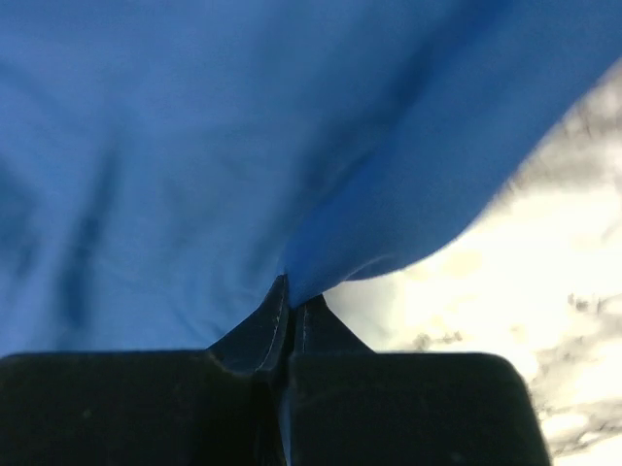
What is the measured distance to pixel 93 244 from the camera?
0.21 m

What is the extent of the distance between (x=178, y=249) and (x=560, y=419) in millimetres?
288

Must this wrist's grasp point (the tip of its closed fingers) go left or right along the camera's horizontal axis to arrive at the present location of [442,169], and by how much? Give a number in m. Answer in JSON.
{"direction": "right", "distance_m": 0.069}

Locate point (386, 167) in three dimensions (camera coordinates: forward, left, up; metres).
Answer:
(0.187, -0.036, 0.033)

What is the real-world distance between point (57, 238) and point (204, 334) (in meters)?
0.10

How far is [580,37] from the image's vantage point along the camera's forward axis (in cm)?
15.9

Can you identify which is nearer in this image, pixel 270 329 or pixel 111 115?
pixel 270 329

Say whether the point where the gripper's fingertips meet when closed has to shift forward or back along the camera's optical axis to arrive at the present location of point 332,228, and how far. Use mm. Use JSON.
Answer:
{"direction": "forward", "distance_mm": 50}

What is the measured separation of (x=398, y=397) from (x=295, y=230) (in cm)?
17.7

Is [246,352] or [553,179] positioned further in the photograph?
[553,179]

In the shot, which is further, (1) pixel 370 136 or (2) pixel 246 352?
(1) pixel 370 136

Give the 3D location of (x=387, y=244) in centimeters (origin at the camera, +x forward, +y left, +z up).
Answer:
(20.1, -3.9, -0.5)

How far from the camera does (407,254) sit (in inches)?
8.22

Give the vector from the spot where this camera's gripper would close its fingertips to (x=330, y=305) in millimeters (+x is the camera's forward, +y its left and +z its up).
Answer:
(82, -16, -23)

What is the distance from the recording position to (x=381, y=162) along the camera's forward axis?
18.7 cm

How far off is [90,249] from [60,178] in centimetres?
4.2

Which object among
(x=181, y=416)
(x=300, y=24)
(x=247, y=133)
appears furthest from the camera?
(x=247, y=133)

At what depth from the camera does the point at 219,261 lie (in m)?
0.22

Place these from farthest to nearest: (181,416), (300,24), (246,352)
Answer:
(300,24) > (246,352) > (181,416)

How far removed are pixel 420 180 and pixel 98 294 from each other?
19.7 cm

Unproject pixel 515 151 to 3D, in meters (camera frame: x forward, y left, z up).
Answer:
(0.183, -0.098, 0.040)

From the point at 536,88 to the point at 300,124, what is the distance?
0.11 meters

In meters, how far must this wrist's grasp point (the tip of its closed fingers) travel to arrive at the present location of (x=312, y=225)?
0.06

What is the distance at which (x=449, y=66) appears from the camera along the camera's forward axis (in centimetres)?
16.7

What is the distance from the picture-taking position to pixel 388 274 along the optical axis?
8.62 inches

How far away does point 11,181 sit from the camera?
0.20 metres

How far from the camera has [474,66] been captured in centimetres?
16.5
